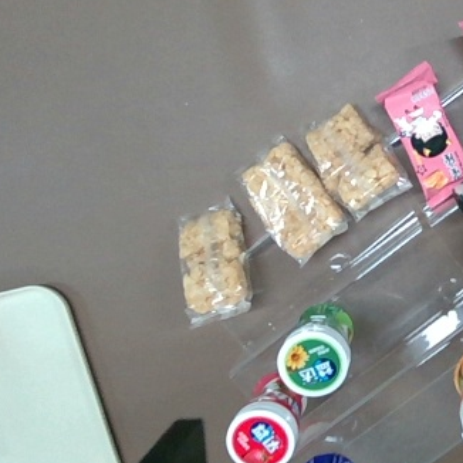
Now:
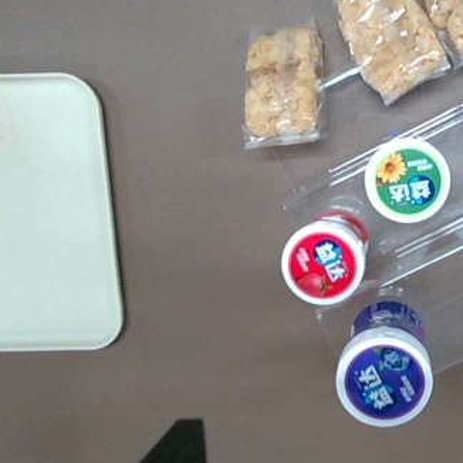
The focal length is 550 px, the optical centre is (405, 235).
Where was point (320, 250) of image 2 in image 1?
[255, 431]
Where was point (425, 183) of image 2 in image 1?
[327, 364]
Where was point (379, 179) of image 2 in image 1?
[289, 368]
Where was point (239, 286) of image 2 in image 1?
[217, 429]
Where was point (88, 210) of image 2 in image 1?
[76, 391]
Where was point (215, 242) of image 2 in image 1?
[188, 396]
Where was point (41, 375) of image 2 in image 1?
out of view
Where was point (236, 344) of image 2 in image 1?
out of view
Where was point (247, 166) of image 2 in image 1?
[202, 329]
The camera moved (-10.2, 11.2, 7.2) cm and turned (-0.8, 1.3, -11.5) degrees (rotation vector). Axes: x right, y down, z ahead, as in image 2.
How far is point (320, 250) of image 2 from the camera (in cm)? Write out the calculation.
In image 1: (255, 431)
Lens distortion: small
Corrected for the turn = (255, 431) rotated by (0.8, -1.3, 11.5) degrees = (207, 389)
Parallax in y = 389 - 250 = 139 px
Pixels from centre = 389 - 235 = 154 px
Depth = (focal length · move down - pixels from centre · move ahead) / parallax = (550 · 11.2 - 154 · 7.2) / 139 = (6160 - 1108.8) / 139 = 5051.2 / 139 = 36.3 cm
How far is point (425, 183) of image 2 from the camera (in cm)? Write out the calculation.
In image 1: (327, 364)
Lens distortion: small
Corrected for the turn = (327, 364) rotated by (0.8, -1.3, 11.5) degrees = (291, 337)
Parallax in y = 337 - 183 = 154 px
Pixels from centre = 337 - 235 = 102 px
Depth = (focal length · move down - pixels from centre · move ahead) / parallax = (550 · 11.2 - 102 · 7.2) / 154 = (6160 - 734.4) / 154 = 5425.6 / 154 = 35.2 cm
